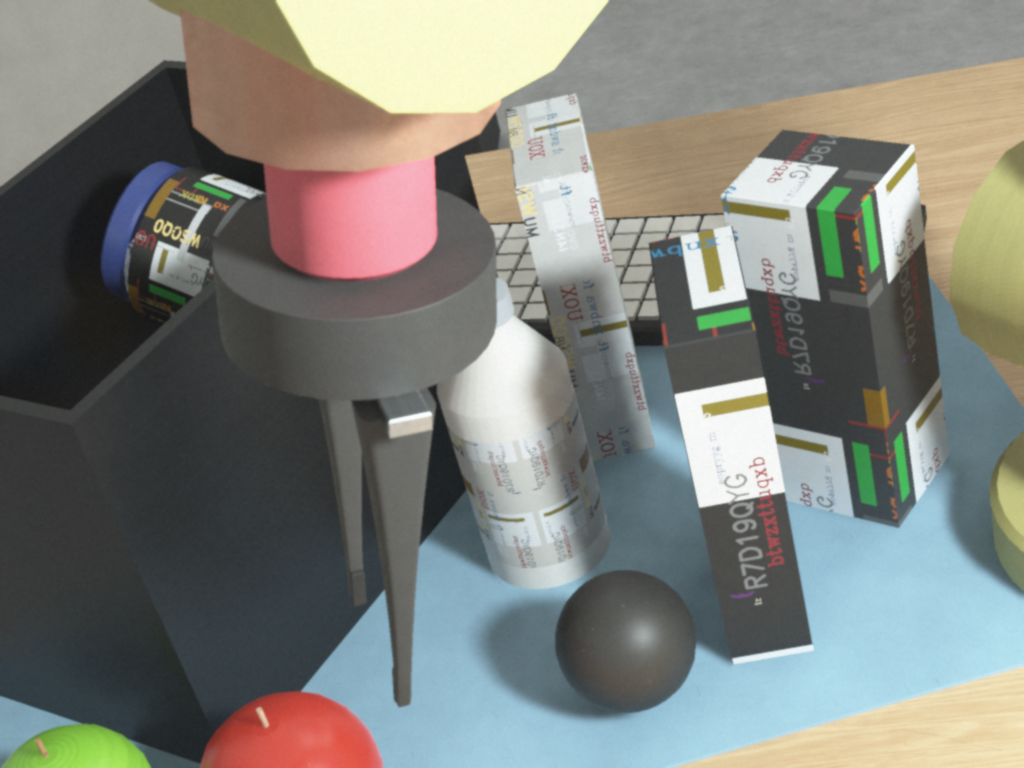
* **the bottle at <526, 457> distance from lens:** 0.907 m
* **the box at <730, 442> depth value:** 0.803 m
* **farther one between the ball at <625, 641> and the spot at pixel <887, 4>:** the spot at pixel <887, 4>
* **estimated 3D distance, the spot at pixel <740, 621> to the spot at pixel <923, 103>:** 0.545 m
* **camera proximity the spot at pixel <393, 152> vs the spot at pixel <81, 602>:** the spot at pixel <393, 152>
